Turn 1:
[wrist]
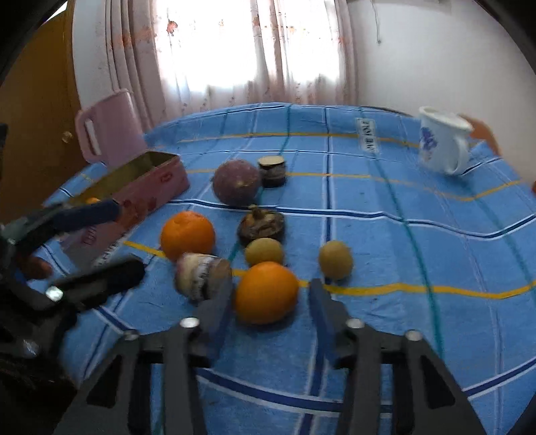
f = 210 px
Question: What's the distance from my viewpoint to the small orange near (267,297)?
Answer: 4.1 inches

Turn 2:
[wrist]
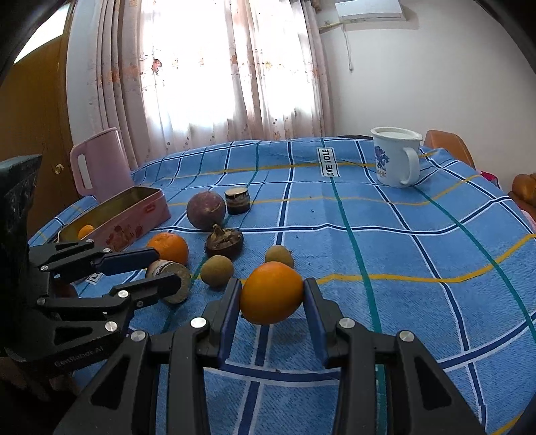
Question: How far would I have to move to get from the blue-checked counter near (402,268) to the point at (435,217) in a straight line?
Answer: 5.1 inches

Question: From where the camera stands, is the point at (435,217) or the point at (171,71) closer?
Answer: The point at (435,217)

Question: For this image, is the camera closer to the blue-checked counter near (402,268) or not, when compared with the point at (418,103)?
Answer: Yes

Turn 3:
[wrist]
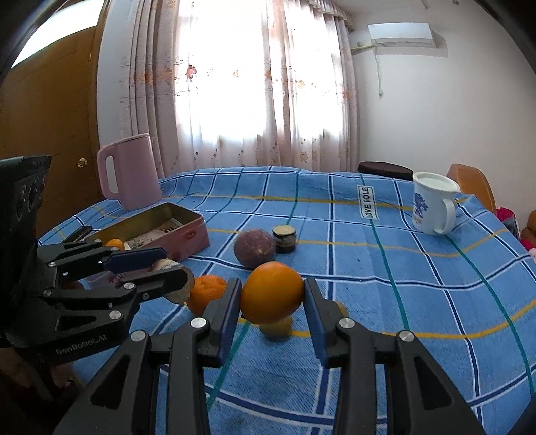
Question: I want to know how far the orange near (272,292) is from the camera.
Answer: 4.1 inches

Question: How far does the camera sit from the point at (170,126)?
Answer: 38.6 inches

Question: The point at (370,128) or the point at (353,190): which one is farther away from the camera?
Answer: The point at (370,128)

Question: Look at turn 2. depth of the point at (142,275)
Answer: 7.3 inches

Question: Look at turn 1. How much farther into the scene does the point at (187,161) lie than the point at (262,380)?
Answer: 10.1 inches

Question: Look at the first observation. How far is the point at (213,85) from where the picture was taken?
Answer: 40.9 inches

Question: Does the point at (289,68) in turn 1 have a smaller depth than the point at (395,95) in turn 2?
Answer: Yes

